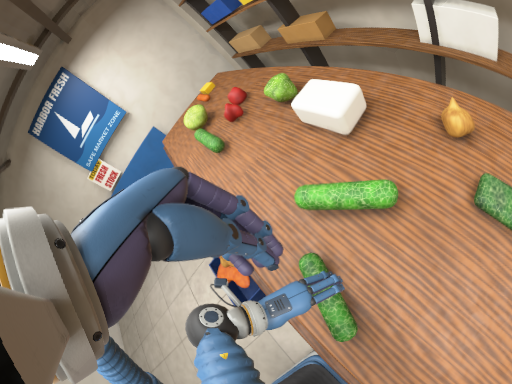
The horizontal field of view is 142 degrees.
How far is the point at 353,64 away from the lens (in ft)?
6.233

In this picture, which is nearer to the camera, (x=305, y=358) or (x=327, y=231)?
(x=327, y=231)

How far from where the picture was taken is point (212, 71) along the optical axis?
9.957 feet

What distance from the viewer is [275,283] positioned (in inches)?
24.72

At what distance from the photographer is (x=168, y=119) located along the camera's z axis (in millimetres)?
3029

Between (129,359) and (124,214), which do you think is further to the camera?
(129,359)

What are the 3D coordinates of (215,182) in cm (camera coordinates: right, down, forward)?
(-21.4, -5.0, 107.5)

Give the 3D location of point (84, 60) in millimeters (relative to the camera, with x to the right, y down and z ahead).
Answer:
(-2490, -1909, 1803)

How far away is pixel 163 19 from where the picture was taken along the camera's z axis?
2.154m

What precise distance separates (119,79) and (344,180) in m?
3.290

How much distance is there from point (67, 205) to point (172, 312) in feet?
8.557

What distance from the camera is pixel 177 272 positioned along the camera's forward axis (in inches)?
91.02

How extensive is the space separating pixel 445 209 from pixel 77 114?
367.9 centimetres

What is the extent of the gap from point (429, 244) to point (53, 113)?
384.0 centimetres

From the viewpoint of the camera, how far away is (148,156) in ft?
9.784

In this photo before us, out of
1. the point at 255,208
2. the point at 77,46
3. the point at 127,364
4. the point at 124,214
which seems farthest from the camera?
the point at 77,46

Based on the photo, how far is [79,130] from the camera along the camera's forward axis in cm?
213.9

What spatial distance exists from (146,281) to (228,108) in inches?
113.57

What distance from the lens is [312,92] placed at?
0.724 m

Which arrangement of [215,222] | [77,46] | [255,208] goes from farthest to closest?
[77,46] → [255,208] → [215,222]

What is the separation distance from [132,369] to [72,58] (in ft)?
11.819

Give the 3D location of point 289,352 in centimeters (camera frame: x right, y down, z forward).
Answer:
(24.5, 117.3, 117.3)

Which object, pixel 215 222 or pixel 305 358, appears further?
pixel 305 358
